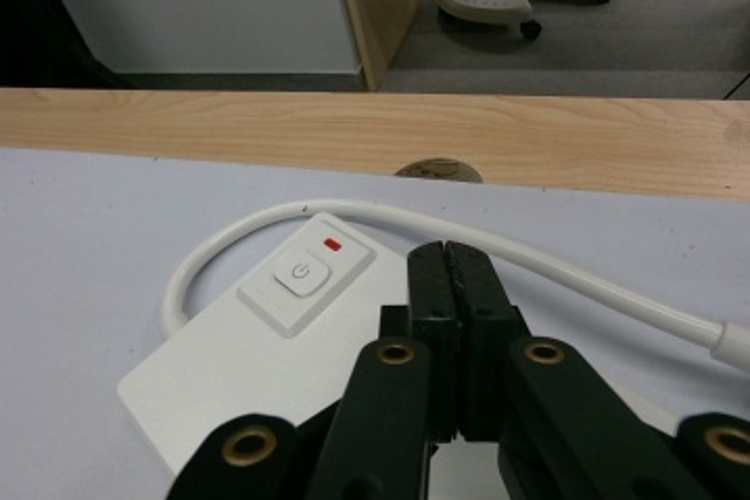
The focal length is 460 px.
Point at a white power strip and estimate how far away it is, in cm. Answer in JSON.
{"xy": [260, 358], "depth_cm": 12.6}
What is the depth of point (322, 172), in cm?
21.5
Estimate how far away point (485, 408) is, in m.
0.077
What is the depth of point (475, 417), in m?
0.078
